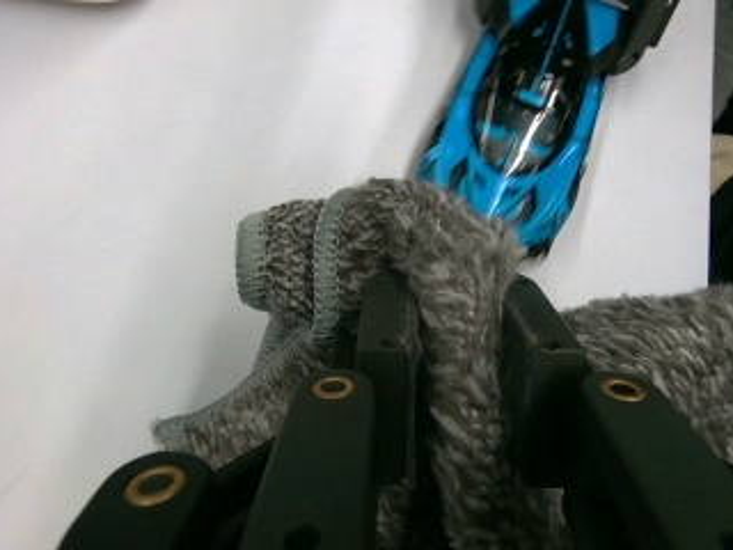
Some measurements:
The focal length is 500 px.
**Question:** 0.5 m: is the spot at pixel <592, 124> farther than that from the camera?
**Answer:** no

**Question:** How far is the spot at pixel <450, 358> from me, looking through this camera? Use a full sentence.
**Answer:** From the look of it, the spot at pixel <450, 358> is 0.082 m from the camera.

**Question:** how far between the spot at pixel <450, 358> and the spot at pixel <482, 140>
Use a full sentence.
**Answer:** The spot at pixel <450, 358> and the spot at pixel <482, 140> sit about 0.147 m from each other.

